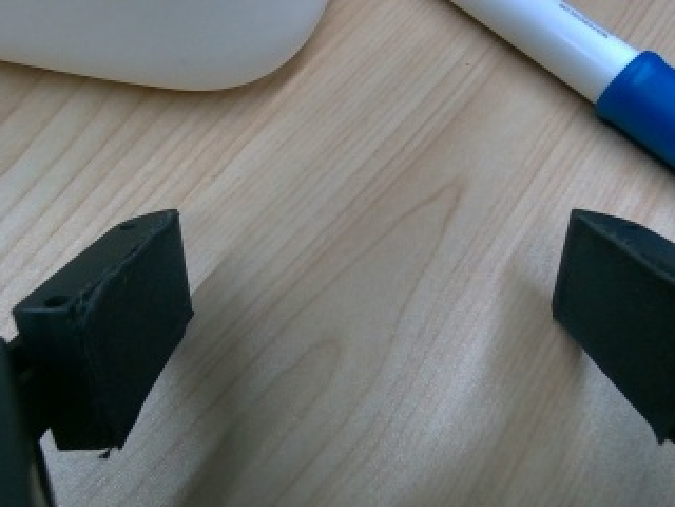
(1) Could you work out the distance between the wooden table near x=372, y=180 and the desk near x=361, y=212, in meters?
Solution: 0.009
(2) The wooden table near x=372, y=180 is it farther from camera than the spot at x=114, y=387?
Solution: Yes.
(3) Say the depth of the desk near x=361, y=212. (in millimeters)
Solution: 110
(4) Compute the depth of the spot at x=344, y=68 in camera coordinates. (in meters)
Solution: 0.127
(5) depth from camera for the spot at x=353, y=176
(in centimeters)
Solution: 11.4
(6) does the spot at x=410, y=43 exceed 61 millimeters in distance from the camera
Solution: Yes.
